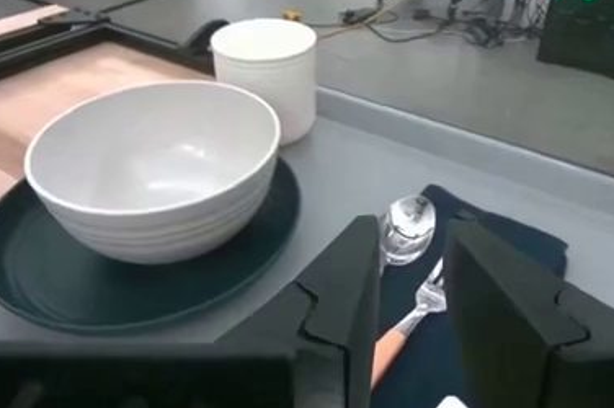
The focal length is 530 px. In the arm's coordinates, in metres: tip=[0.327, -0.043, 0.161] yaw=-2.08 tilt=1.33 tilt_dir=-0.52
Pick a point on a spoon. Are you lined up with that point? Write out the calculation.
Spoon: at (407, 222)
Spot straight below the gripper: below the picture
Error right in the picture ~ 0.029 m
Error up in the picture ~ 0.188 m
Picture right, in the arm's axes = (cos(yaw), sin(yaw)) = (cos(-2.08), sin(-2.08)) = (-0.487, -0.873)
Picture up, in the arm's axes = (-sin(yaw), cos(yaw)) = (0.873, -0.487)
Move = error right * picture right + error up * picture up = 0.029 * (-0.487, -0.873) + 0.188 * (0.873, -0.487) = (0.150, -0.117) m
New position = tip + move = (0.327, -0.043) + (0.150, -0.117) = (0.477, -0.160) m
Distance to move = sqrt(0.150**2 + (-0.117)**2) = 0.190 m
Lined up (within 0.02 m)? 0.190 >= 0.02, so no
